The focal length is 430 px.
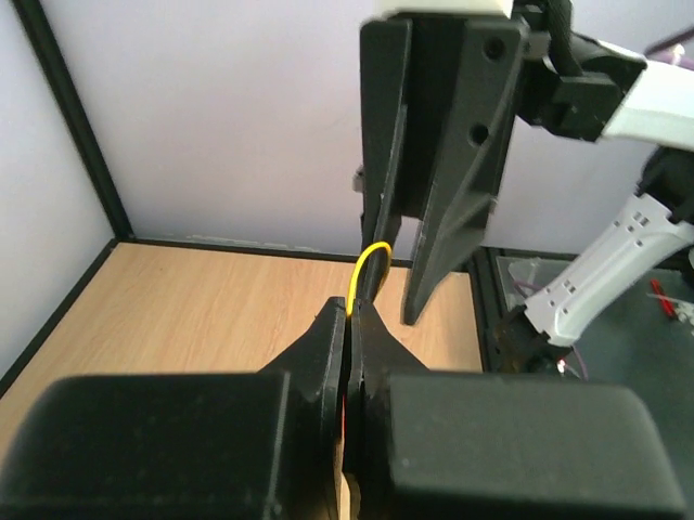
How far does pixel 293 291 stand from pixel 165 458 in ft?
2.453

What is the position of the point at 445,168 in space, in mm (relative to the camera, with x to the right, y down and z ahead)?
(40, -38, 174)

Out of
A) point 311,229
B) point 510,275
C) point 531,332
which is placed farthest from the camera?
point 311,229

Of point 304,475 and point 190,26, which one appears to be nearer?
point 304,475

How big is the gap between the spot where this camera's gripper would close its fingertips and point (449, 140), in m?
0.086

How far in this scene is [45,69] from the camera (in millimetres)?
670

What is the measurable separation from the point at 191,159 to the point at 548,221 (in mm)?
688

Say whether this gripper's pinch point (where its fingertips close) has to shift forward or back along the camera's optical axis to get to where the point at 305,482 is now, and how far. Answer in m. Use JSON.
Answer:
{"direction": "back", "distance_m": 0.097}

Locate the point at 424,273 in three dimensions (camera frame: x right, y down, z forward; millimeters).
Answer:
(31, 5, 170)

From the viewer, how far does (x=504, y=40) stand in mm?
160

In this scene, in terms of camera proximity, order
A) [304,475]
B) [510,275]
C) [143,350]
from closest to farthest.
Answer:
[304,475], [143,350], [510,275]

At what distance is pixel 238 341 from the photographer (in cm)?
69.0

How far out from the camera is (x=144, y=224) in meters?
0.914

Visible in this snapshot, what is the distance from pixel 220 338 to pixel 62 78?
496 mm

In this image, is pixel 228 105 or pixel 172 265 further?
pixel 172 265

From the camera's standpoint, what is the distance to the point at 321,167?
0.776 m

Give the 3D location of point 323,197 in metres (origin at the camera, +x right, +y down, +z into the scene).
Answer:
(-0.045, -0.123, 0.823)

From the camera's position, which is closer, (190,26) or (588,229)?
(190,26)

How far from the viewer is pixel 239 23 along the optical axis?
615 mm

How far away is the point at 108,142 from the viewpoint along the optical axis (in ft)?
2.554

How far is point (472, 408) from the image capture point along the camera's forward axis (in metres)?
0.032

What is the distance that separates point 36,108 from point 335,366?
2.650 feet

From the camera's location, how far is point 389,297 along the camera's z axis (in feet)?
2.514

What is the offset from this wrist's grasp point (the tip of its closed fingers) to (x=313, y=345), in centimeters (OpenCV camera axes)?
(-0.1, 0.1, -5.2)

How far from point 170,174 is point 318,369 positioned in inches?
32.62

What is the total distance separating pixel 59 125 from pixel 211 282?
1.215ft

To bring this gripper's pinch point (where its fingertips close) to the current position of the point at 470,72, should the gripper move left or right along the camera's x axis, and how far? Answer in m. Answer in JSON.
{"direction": "right", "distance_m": 0.055}
